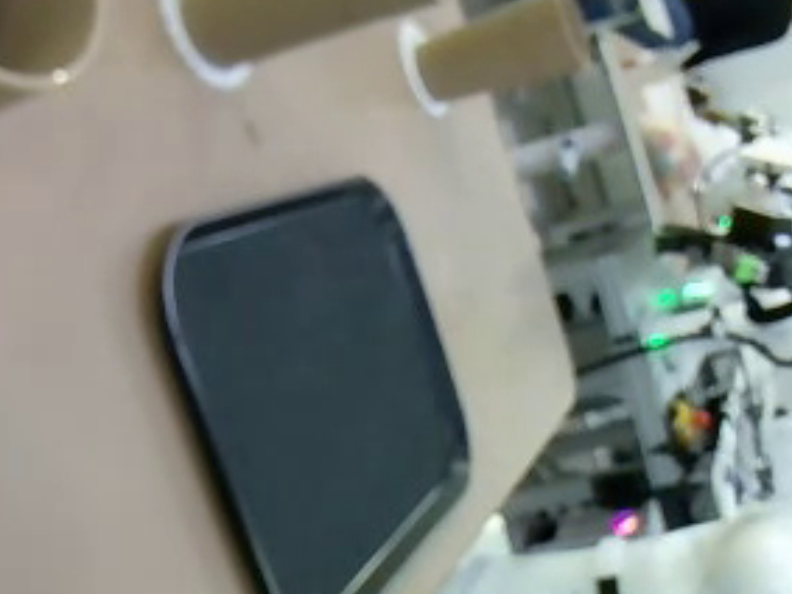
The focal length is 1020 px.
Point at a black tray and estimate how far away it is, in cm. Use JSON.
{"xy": [295, 309], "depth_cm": 64.7}
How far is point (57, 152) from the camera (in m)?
0.47
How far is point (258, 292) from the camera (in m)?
0.61
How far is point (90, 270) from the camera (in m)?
0.48
